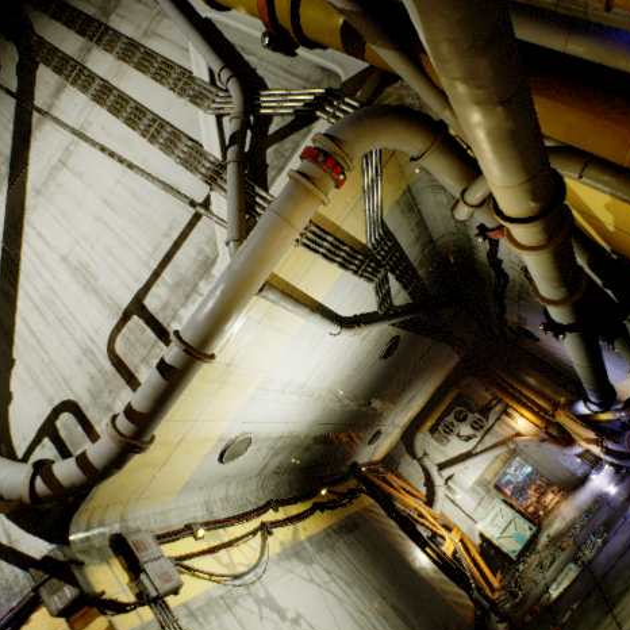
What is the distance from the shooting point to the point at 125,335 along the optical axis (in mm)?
6772

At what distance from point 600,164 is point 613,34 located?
1258 mm

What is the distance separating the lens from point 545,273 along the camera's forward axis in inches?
192

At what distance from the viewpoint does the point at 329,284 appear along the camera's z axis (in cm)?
799

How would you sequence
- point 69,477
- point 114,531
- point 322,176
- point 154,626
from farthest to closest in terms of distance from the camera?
point 114,531, point 154,626, point 69,477, point 322,176

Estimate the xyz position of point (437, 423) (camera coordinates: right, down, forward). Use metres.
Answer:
(6.21, 5.53, 21.63)

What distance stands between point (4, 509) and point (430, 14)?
27.5 ft

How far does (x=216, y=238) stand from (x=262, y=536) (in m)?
6.95

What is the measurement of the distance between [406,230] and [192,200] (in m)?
4.35

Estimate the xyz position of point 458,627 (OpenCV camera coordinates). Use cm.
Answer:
(400, 868, 1170)

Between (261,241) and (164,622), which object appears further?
(164,622)

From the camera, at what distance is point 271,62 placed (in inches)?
269

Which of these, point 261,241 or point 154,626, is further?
point 154,626

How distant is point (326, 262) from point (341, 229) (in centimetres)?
64

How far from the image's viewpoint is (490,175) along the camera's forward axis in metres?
3.64

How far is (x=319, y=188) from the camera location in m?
5.35

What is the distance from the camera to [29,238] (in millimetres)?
8427

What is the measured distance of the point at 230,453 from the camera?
8980 mm

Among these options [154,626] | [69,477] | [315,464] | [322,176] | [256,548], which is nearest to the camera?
[322,176]

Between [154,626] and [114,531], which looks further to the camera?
[114,531]

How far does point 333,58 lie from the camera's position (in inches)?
244

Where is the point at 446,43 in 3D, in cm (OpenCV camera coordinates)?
(79, -162, 261)

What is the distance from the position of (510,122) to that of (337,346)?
716cm
